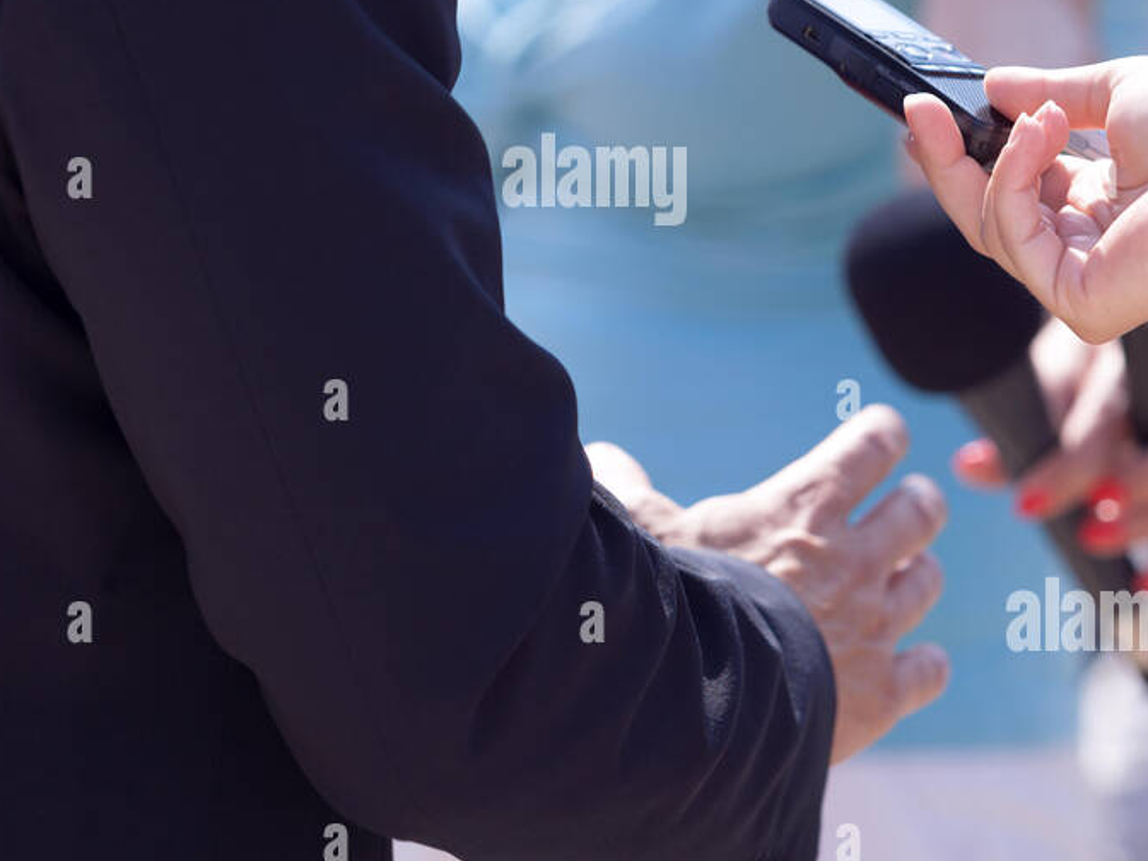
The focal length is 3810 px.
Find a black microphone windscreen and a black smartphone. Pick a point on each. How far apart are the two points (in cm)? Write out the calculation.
Black microphone windscreen: pixel (935, 298), depth ≈ 140.5 cm
Black smartphone: pixel (897, 57), depth ≈ 125.3 cm
Offset across the image ≈ 8.5 cm
Depth offset = 140.5 - 125.3 = 15.2 cm
Straight-line distance = √(offset across the image² + depth offset²) = √(8.5² + 15.2²) = 17.4 cm
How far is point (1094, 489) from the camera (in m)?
1.49
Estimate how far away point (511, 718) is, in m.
1.15
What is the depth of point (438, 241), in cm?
113.0
